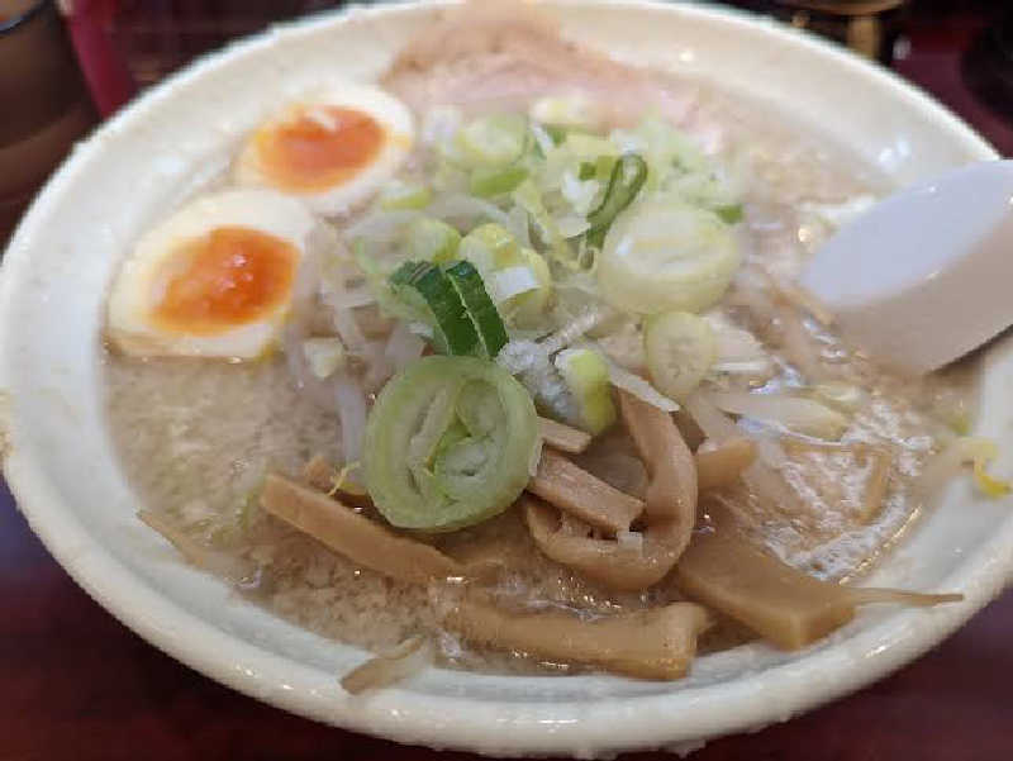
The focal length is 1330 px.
[request] Give your best guess for how wide the white egg white @ x=170, y=242 is.
1) 0.035 meters
2) 0.080 meters
3) 0.053 meters
4) 0.023 meters
[reply] 1
[request] How long is the orange egg yolk @ x=224, y=281, measured along its longest visible side?
1) 0.149 meters
2) 0.033 meters
3) 0.070 meters
[reply] 2
[request] Jaw opening for the soft-boiled egg half @ x=213, y=277?
1) 0.034 meters
2) 0.069 meters
[reply] 1
